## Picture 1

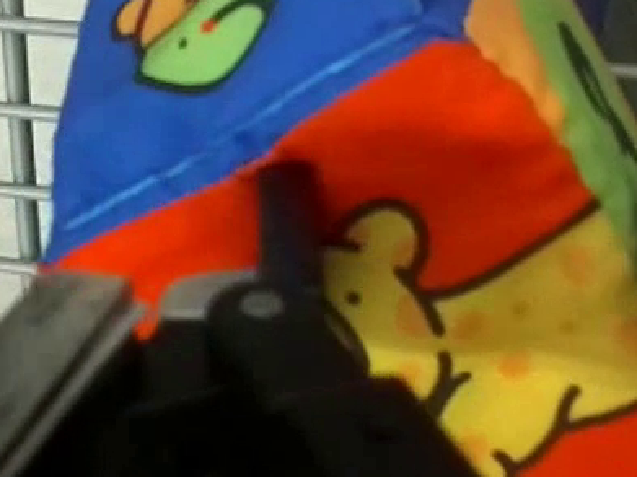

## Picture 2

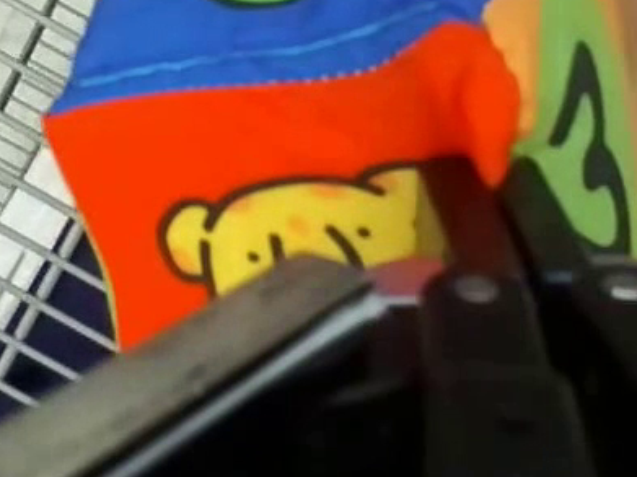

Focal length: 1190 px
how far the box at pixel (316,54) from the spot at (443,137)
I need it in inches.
About 0.9 in.

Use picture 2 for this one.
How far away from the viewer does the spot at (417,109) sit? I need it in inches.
It's roughly 6.5 in from the lens.

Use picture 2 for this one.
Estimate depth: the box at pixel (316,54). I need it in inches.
Close to 6.7 in.

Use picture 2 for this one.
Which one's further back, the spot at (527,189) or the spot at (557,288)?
The spot at (527,189) is further away.

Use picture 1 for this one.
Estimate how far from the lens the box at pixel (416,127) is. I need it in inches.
It's roughly 6.0 in from the lens.

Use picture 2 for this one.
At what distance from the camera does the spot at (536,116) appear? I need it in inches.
Close to 6.8 in.

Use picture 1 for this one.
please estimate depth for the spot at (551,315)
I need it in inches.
I'd say 6.3 in.

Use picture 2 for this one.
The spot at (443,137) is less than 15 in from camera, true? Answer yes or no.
Yes

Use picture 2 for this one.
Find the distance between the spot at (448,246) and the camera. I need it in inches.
Estimated at 5.6 in.

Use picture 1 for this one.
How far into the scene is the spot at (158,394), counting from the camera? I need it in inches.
The spot at (158,394) sits about 4.6 in away.

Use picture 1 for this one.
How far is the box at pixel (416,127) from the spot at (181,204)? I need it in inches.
I'd say 1.3 in.

